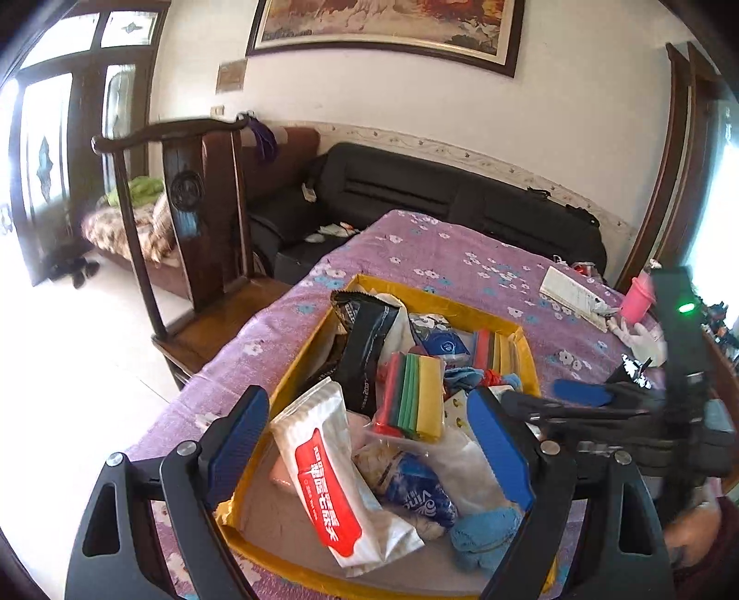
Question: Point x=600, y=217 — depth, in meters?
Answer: 1.347 meters

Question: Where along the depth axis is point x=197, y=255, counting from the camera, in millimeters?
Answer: 641 millimeters

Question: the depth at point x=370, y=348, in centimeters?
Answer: 25.5 centimeters

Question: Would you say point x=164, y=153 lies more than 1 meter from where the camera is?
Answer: no

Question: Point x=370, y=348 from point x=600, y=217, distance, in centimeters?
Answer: 200.4 centimeters

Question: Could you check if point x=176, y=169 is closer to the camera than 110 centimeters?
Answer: yes

